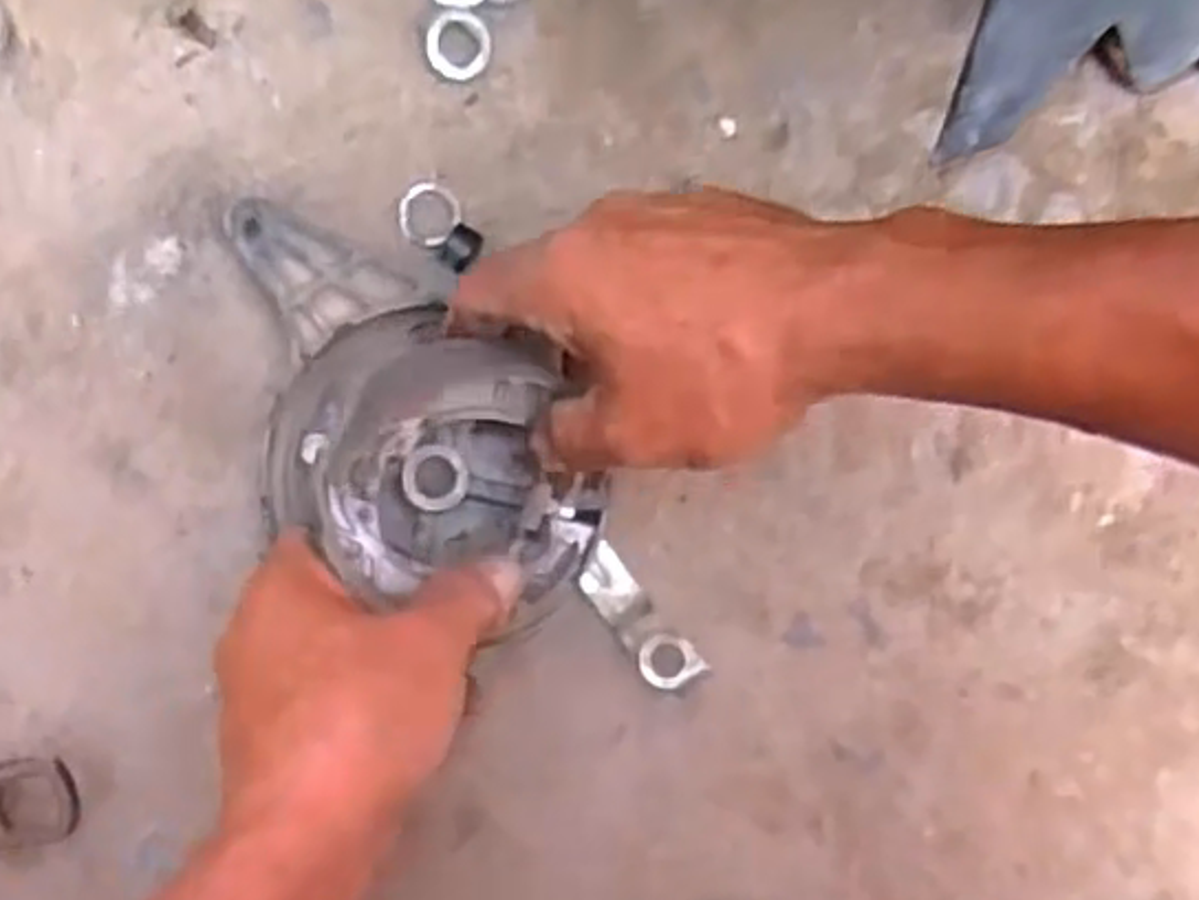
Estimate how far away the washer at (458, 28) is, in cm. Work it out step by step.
Edges: (457, 9), (457, 84)
True size ≈ 2.8 cm
Size in pixels = 84 − 9 = 75 px
Focal length ≈ 1310 px
Depth = focal length × true size / size in pixels = 1310 × 2.8 / 75 = 48.9 cm
